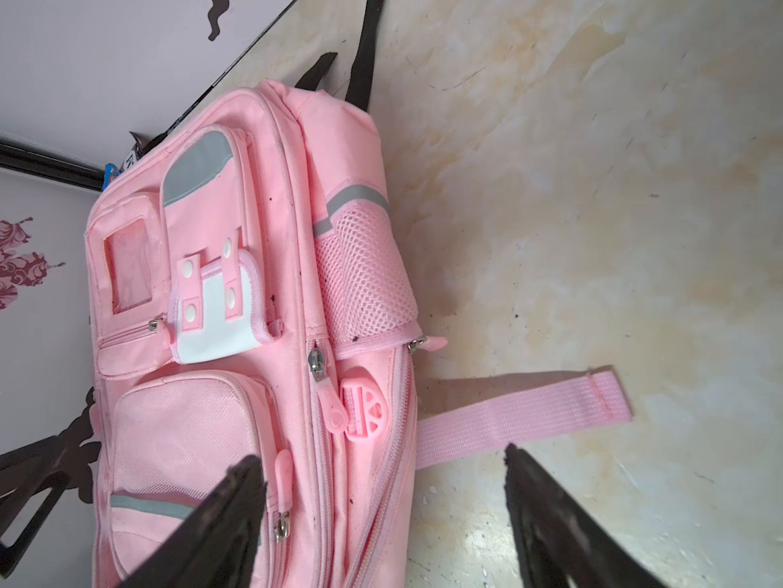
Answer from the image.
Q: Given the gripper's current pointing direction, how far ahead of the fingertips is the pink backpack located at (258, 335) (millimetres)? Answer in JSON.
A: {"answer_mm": 112}
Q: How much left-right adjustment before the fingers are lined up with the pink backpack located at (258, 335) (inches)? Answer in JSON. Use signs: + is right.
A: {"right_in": -3.2}
